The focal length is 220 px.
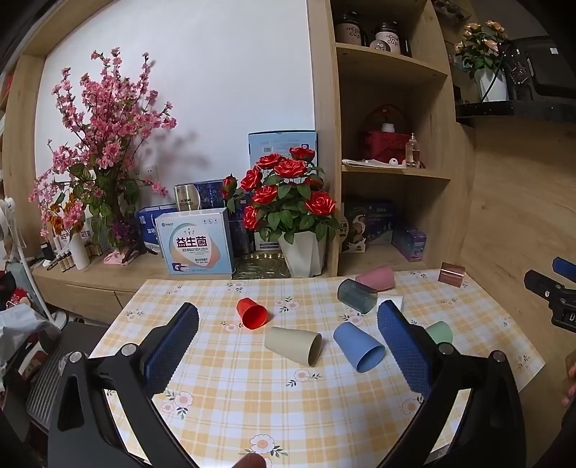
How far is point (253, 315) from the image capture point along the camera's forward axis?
52.7 centimetres

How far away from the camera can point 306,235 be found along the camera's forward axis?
25.83 inches

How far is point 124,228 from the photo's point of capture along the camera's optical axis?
895 mm

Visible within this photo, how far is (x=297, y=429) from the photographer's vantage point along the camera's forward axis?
0.27 m

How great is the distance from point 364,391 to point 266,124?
3.219 ft

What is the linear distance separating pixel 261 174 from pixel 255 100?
485 mm

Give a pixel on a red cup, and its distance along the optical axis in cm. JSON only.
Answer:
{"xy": [252, 313], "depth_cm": 52.6}

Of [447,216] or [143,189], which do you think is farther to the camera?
[143,189]

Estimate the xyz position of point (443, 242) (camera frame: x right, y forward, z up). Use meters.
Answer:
(0.579, 0.671, -0.010)

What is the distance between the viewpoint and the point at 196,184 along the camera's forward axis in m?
0.79

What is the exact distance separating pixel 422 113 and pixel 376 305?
0.76m

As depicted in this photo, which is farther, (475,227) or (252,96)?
(252,96)

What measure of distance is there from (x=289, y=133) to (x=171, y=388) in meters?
0.90

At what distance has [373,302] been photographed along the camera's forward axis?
0.53 meters

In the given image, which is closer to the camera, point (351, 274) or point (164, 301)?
point (164, 301)

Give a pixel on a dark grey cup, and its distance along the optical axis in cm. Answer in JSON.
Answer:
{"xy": [356, 296], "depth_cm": 53.9}

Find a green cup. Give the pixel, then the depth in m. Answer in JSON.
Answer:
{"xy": [440, 332], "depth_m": 0.353}

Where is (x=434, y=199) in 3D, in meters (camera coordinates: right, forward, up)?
(0.565, 0.701, 0.151)

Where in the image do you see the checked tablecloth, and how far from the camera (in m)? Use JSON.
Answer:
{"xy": [230, 396], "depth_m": 0.329}

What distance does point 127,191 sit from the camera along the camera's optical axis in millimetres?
855

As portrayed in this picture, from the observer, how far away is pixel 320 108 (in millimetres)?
706

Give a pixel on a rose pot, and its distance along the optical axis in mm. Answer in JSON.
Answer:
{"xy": [301, 248], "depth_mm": 687}

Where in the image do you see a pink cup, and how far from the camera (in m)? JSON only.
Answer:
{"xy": [376, 278], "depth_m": 0.596}
